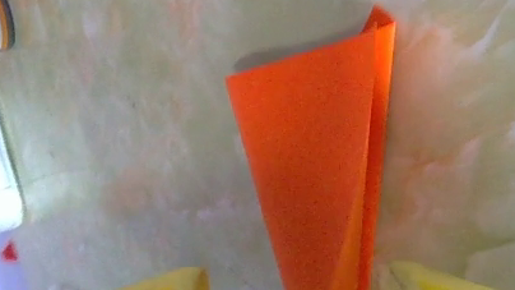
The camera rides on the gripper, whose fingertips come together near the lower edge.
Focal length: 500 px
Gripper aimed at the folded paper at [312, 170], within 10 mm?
nope
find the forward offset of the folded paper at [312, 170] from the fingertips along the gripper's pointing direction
8.5 cm along the approach axis.
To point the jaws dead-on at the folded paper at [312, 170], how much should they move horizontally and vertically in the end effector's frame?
Shift 0.8 cm right and 3.0 cm down.
